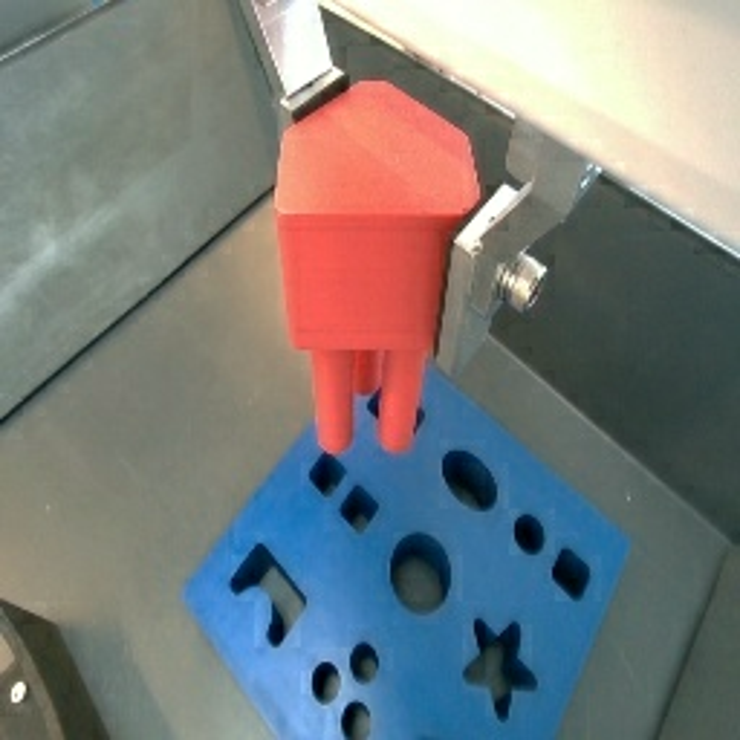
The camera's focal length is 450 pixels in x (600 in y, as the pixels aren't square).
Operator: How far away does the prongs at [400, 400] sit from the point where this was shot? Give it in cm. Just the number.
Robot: 16.3
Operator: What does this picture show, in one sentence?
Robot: A gripper holds a red pegged piece above a blue board full of shaped holes.
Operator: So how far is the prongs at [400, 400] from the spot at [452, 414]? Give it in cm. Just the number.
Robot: 21.8
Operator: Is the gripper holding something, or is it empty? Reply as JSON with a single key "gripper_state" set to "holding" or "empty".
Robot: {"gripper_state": "holding"}
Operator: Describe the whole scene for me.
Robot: A metal gripper is holding a red block with rounded pegs pointing down. Below it, a blue board with cutouts of various shapes, including a star and several round holes, lies on a grey surface. Grey panels surround the area like the walls of a bin.
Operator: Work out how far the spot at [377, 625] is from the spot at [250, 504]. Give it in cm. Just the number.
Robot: 11.6
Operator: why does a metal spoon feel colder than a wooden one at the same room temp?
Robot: Metal conducts heat away from your hand faster than wood does.
